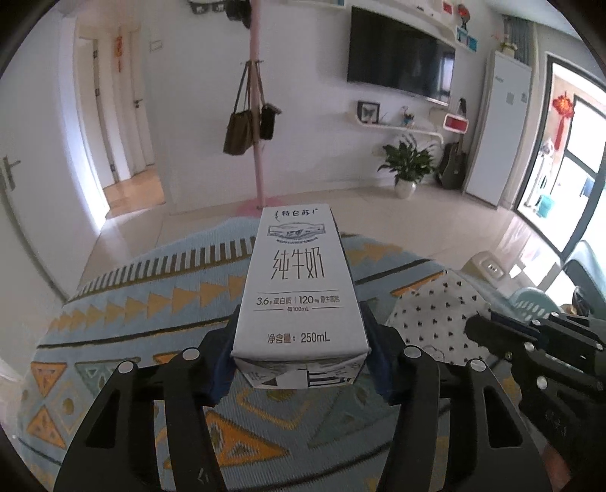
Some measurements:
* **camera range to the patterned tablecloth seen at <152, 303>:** 17.6cm
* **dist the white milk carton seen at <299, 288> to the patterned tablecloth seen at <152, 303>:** 15.3cm
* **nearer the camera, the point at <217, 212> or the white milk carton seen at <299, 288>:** The white milk carton seen at <299, 288>
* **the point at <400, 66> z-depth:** 120.0cm
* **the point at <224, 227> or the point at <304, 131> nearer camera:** The point at <224, 227>
